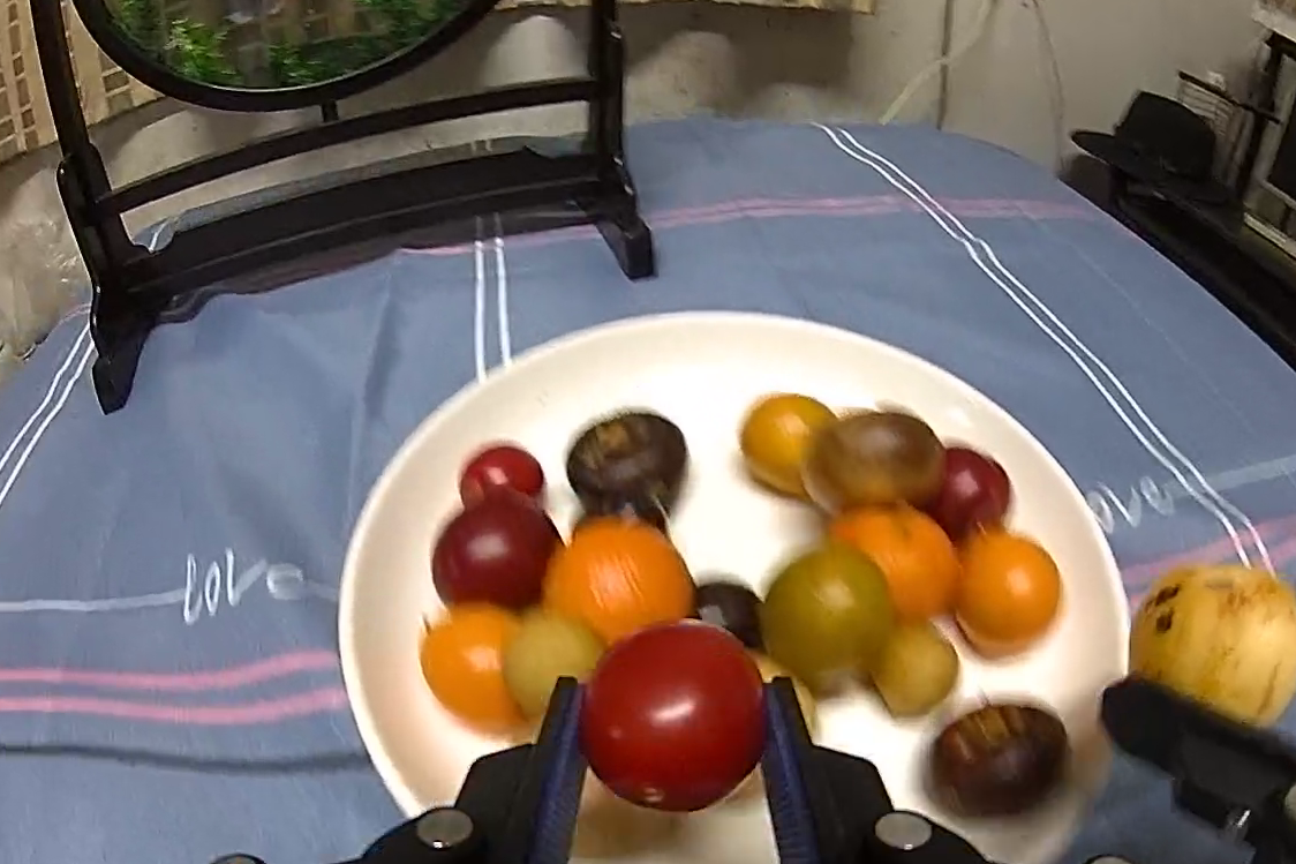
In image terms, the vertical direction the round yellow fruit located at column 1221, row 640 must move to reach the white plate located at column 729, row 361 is up.
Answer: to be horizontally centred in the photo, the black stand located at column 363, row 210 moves right.
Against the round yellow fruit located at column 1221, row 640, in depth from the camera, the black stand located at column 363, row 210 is farther.
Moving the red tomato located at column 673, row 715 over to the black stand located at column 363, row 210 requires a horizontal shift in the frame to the left.
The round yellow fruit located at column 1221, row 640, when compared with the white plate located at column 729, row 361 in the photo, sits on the right.
